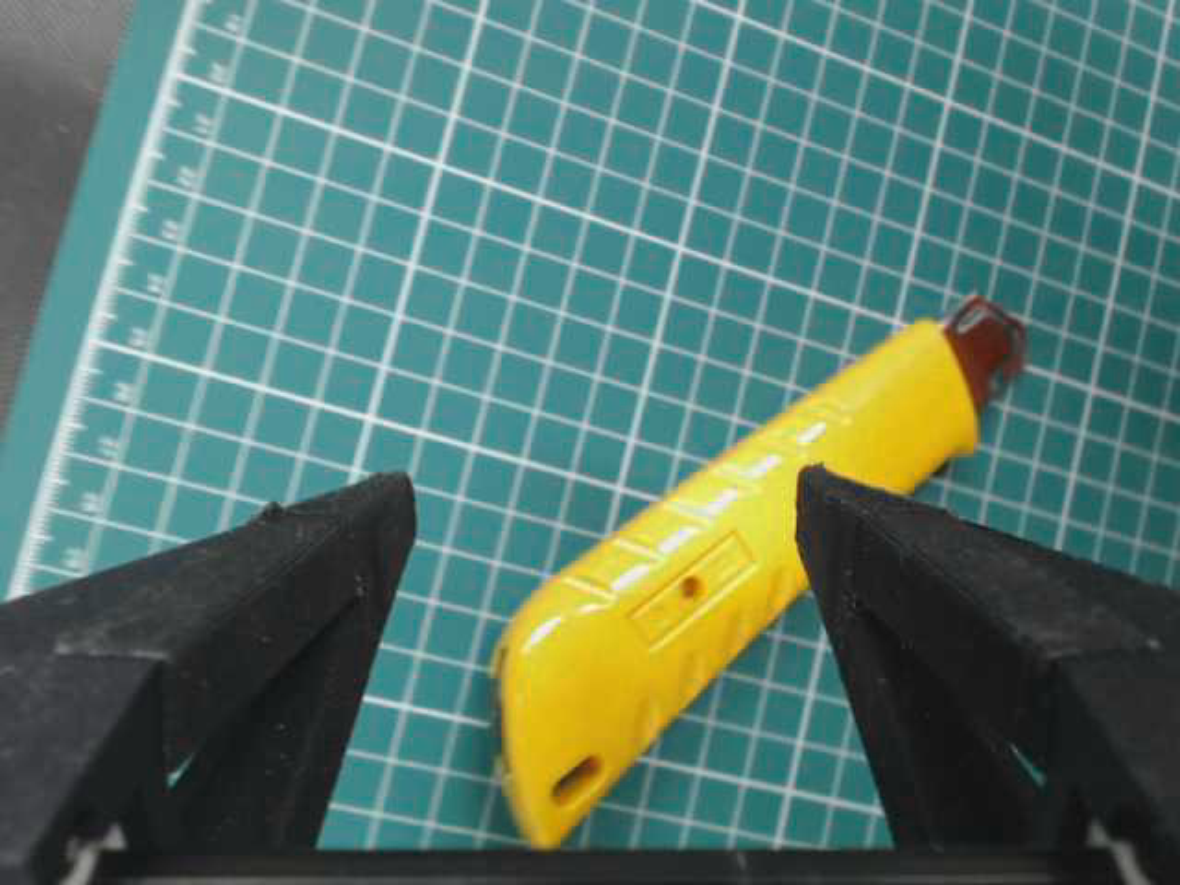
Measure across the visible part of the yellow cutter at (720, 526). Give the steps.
Real size ≈ 3.1 cm
Endpoints: (681, 485), (791, 601)
Size in the image = sqrt((791 - 681)^2 + (601 - 485)^2) = 160 px
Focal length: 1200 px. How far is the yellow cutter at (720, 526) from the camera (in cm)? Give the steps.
Depth = focal length * real size / size in the image = 1200 * 3.1 / 160 = 23.2 cm
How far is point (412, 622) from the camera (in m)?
0.225
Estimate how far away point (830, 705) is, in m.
0.246
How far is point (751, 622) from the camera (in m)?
0.225
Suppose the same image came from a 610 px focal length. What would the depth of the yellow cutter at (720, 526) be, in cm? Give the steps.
Depth = focal length * real size / size in the image = 610 * 3.1 / 160 = 11.8 cm
